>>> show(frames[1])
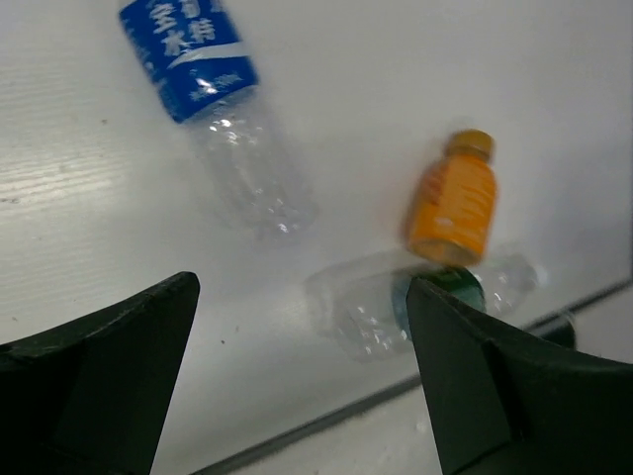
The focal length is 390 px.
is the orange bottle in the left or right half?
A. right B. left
A
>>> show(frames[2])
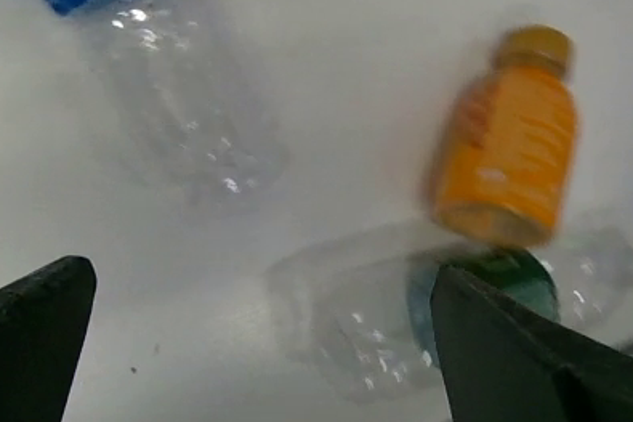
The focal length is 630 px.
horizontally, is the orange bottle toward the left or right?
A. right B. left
A
